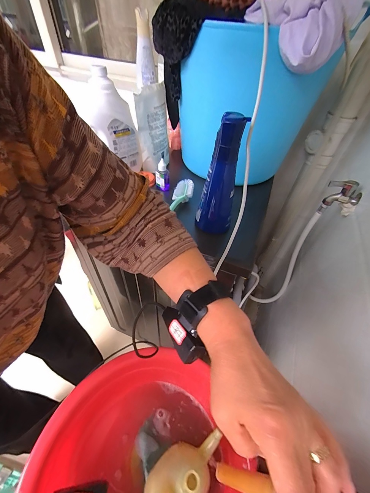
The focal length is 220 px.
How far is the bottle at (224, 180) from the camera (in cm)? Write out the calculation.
Edges: (234, 111), (209, 233)
Physical size ≈ 27.5 cm
Size in the image = √((234 − 209)² + (233 − 111)²) = 125 px
Depth = focal length × physical size / size in the image = 220 × 27.5 / 125 = 48.4 cm
